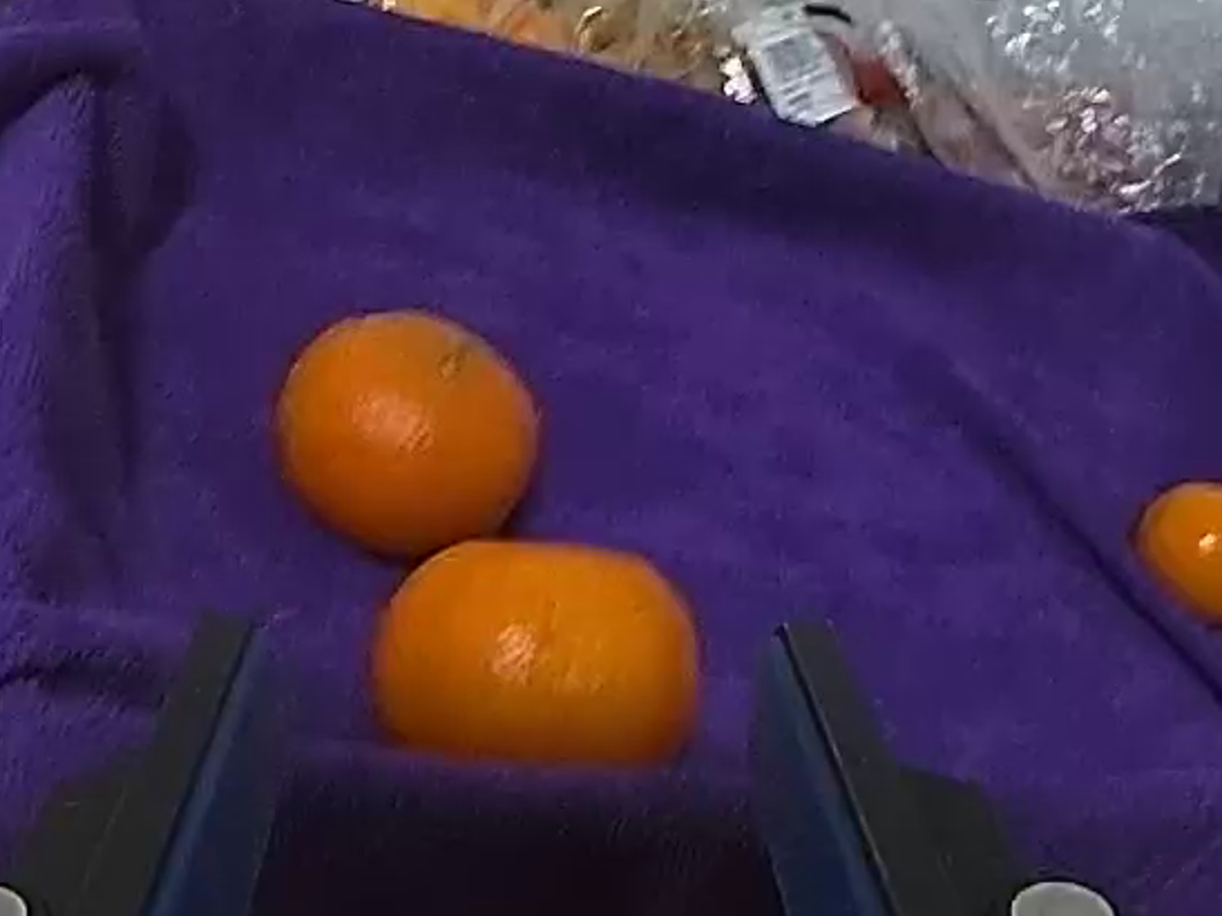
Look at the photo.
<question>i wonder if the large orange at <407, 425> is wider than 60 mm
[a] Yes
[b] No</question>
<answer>[b] No</answer>
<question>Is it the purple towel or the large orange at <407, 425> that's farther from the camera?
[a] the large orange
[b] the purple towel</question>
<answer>[b] the purple towel</answer>
